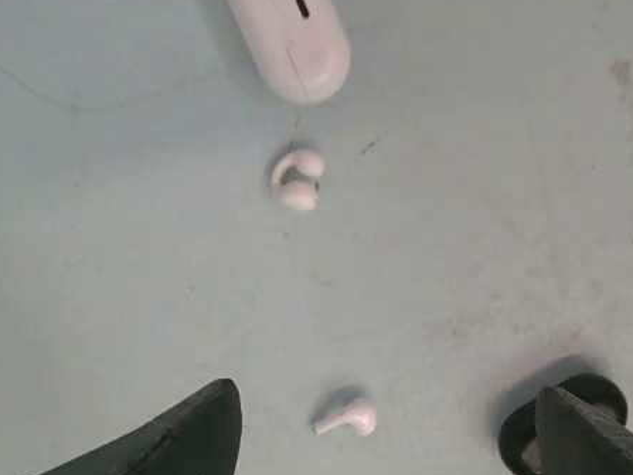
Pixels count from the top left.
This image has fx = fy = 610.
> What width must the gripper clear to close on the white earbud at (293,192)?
2.1 cm
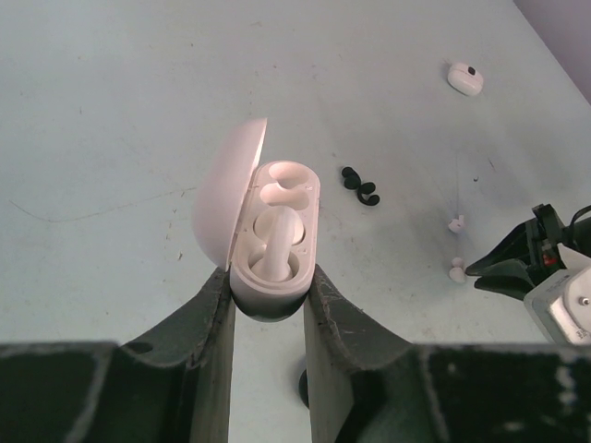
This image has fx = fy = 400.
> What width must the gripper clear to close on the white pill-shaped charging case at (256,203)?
3.9 cm
